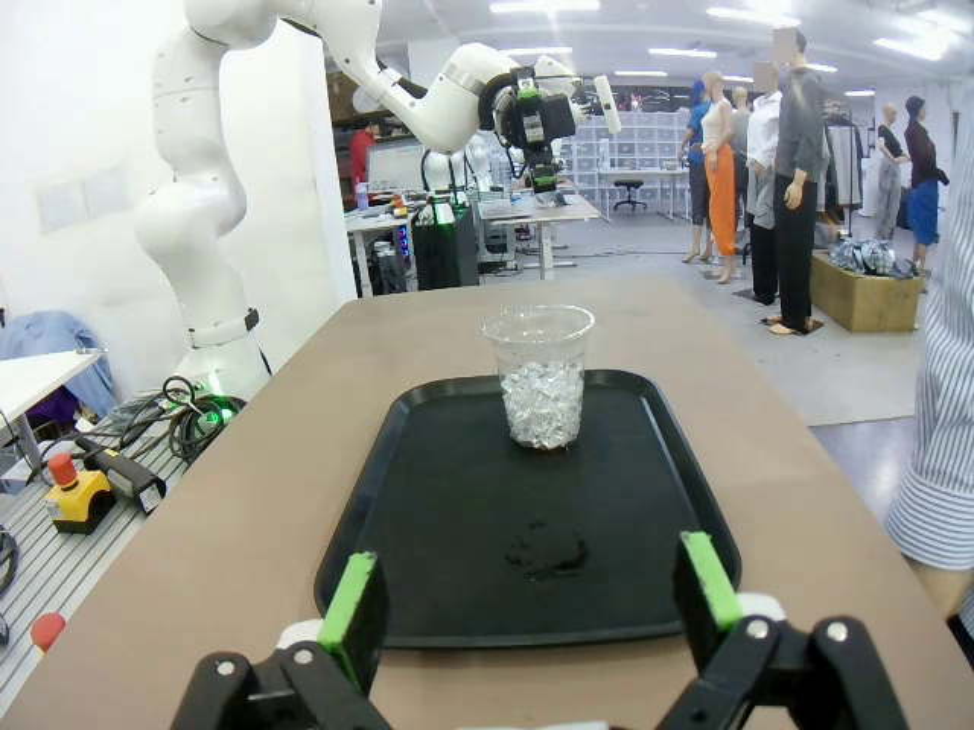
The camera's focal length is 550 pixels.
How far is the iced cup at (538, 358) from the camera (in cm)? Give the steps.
True span ≈ 11.5 cm
Edge pixels: (538, 306), (538, 447)
Span in the image = 447 - 306 = 141 px
Depth = focal length · true span / span in the image = 550 · 11.5 / 141 = 44.9 cm
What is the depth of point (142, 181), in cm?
182.0
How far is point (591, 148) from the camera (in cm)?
534.3
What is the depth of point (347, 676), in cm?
9.9
